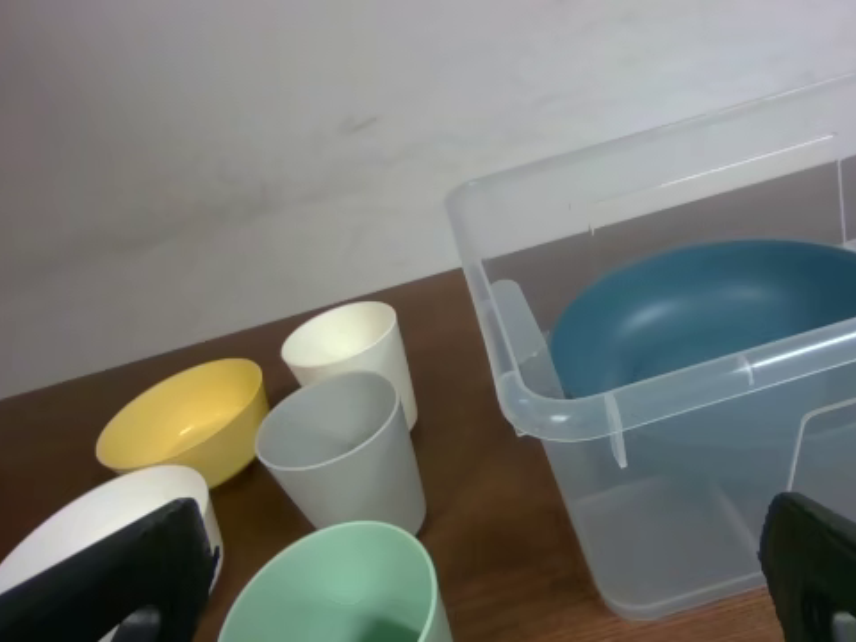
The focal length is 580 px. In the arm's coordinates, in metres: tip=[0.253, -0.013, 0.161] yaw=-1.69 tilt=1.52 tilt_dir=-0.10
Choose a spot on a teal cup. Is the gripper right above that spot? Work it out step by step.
Teal cup: at (345, 589)
Going straight down, the gripper lands: below the image
Offset right in the image ≈ -0.089 m
Offset up in the image ≈ 0.084 m
Image right, in the arm's axes = (cos(yaw), sin(yaw)) = (cos(-1.69), sin(-1.69)) = (-0.119, -0.993)
Image up, in the arm's axes = (-sin(yaw), cos(yaw)) = (0.993, -0.119)
Move = offset right × image right + offset up × image up = -0.089 × (-0.119, -0.993) + 0.084 × (0.993, -0.119) = (0.094, 0.078) m
New position = tip + move = (0.253, -0.013) + (0.094, 0.078) = (0.347, 0.065) m
Distance to move = √(0.094² + 0.078²) = 0.122 m
Lined up (within 0.02 m)? 0.122 ≥ 0.02, so no
